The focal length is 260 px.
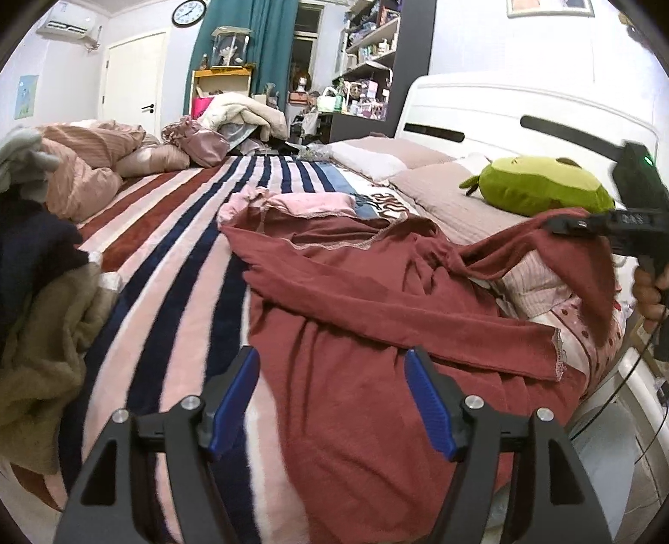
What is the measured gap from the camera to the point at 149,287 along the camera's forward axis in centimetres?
27.2

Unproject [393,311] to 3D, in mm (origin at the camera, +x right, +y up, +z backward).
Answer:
(57, -38, -248)

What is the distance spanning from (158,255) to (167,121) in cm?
302.2

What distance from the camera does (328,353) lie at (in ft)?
0.741

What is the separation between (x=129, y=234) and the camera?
38.6 cm

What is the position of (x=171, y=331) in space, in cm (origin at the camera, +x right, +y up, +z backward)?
(-16.2, -5.8, -22.1)

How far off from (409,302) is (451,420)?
0.741 feet

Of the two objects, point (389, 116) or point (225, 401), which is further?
point (389, 116)

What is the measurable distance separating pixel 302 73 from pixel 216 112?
64.10 inches

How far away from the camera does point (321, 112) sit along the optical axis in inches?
61.38

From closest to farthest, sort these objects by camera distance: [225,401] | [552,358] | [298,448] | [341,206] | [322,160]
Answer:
[225,401]
[298,448]
[552,358]
[341,206]
[322,160]

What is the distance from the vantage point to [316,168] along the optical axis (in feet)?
3.475

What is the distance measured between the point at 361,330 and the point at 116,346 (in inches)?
9.64

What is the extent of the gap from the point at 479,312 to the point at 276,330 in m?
0.247

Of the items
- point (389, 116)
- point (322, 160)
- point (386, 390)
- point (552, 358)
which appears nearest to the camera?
point (386, 390)

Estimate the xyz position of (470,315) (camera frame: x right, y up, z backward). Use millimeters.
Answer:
(156, -49, -272)

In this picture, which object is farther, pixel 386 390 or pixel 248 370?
pixel 386 390

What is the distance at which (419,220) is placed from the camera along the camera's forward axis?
470 mm

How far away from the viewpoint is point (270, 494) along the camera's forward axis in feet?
0.398

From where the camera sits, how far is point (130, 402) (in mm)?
144

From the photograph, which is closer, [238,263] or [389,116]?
[238,263]

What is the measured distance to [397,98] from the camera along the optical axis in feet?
4.510

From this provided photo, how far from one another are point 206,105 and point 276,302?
9.128ft
